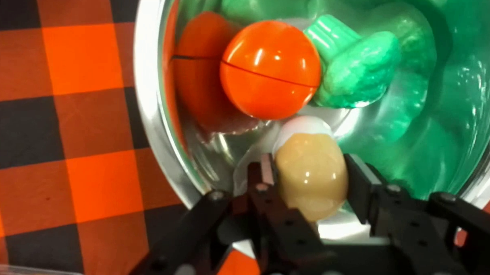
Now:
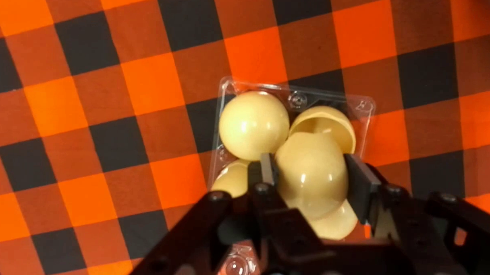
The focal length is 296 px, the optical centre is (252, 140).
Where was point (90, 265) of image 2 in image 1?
out of view
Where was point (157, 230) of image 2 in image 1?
out of view
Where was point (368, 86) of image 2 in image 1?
[108, 244]
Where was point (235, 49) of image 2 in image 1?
out of view
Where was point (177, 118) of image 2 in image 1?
out of view
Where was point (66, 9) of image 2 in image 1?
out of view
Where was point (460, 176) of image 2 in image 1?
out of view
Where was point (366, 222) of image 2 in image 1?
on the gripper
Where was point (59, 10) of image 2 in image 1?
out of view
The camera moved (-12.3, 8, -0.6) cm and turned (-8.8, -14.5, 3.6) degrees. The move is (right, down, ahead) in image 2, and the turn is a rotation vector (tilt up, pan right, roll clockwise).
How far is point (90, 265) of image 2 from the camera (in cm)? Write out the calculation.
In image 1: out of view, so can't triangulate
Depth ≈ 26.2 cm
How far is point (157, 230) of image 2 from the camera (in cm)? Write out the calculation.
In image 1: out of view, so can't triangulate
Depth ≈ 25.2 cm
